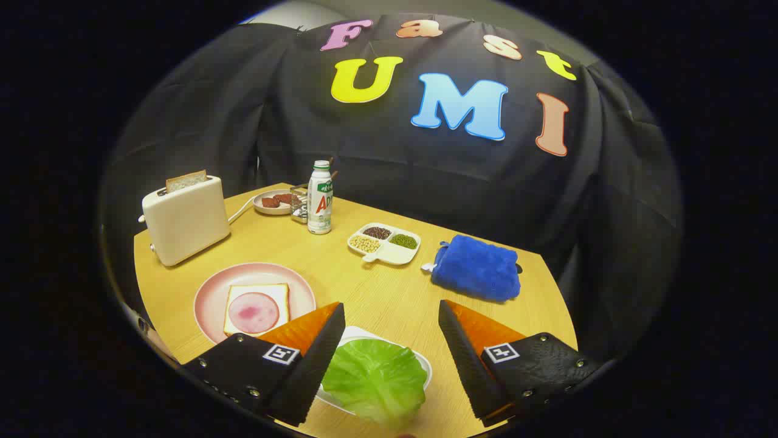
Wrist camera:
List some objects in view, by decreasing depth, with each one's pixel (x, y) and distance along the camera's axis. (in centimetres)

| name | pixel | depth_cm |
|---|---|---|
| colorful foam letter | [484, 98] | 51.6 |
| white bottle | [320, 198] | 45.1 |
| white divided tray | [389, 253] | 43.6 |
| blue towel | [468, 266] | 35.3 |
| white bread slice | [279, 292] | 25.7 |
| white divided tray | [350, 333] | 23.9 |
| toast slice | [253, 311] | 20.6 |
| ham slice | [253, 312] | 20.4 |

